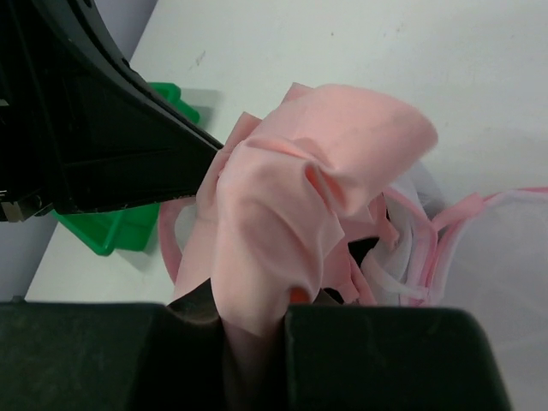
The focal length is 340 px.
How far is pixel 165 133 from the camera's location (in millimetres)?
156

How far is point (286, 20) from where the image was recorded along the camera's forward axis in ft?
1.47

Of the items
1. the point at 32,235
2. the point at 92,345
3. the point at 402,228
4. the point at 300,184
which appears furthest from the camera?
the point at 32,235

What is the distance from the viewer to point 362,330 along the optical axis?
32mm

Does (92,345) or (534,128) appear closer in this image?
(92,345)

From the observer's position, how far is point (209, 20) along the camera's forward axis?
562 mm

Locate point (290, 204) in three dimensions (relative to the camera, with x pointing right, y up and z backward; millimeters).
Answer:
(2, 0, -88)

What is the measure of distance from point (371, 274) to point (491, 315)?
0.09 metres

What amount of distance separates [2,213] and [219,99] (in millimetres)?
380

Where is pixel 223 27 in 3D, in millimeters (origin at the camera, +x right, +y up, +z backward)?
(-90, 278, -529)

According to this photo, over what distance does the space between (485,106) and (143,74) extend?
592 mm

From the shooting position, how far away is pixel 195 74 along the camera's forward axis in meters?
0.54

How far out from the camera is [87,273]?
550 millimetres

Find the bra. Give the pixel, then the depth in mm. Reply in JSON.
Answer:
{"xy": [300, 197], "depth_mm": 89}

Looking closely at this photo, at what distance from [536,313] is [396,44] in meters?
0.27

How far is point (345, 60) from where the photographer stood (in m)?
0.37

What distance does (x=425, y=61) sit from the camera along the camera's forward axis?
12.44 inches

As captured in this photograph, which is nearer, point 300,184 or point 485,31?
point 300,184
